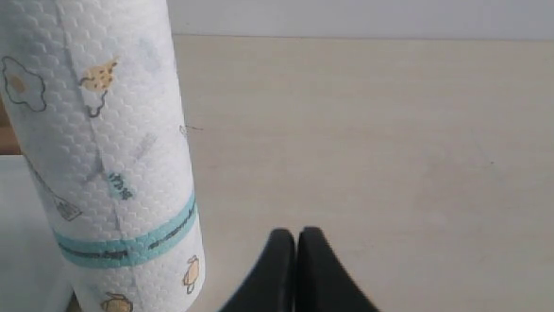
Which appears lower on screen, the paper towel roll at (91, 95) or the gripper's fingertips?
the gripper's fingertips
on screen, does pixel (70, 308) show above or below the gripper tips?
below
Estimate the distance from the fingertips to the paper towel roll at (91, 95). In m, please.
0.132
